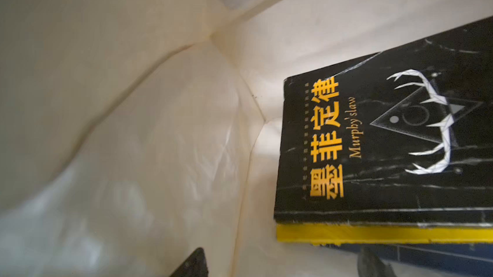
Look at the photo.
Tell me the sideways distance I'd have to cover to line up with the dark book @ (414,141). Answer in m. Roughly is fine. Roughly 0.09 meters right.
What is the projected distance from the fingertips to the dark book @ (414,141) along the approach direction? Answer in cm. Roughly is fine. Around 6 centimeters forward.
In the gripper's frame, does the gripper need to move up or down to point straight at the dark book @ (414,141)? Shift up.
